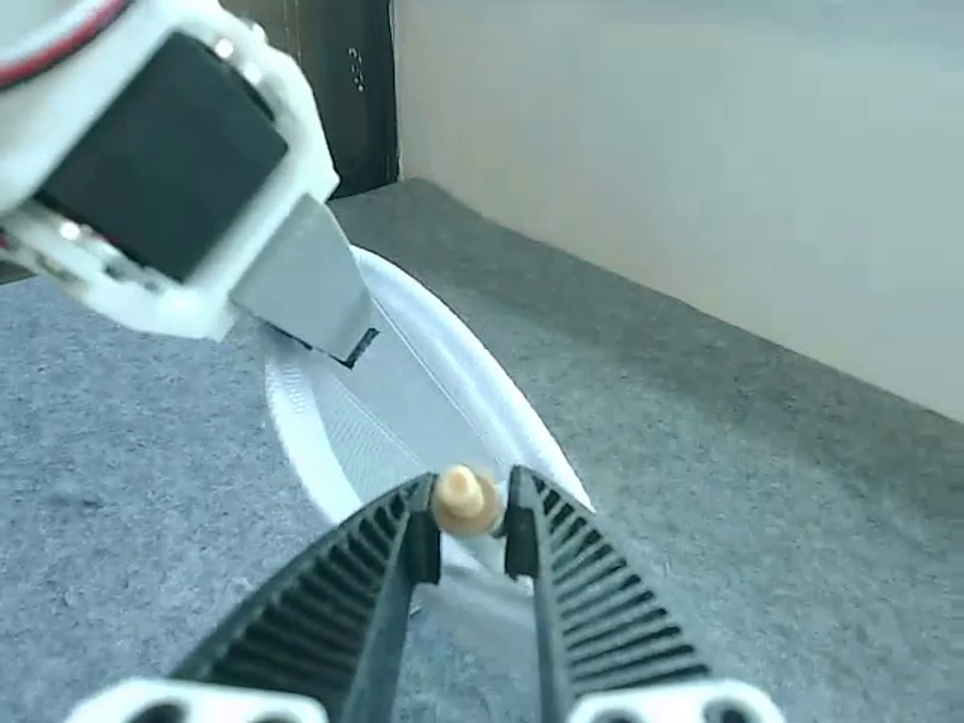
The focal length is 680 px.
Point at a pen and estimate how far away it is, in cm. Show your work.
Location: (463, 497)
Edges: (467, 467), (467, 538)
Span in the image = 538 − 467 = 71 px
True span ≈ 1.2 cm
Distance = focal length × true span ÷ span in the image = 680 × 1.2 ÷ 71 = 11.5 cm
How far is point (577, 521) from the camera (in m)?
0.112
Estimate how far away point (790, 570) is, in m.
0.327
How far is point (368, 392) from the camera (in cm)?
16.7
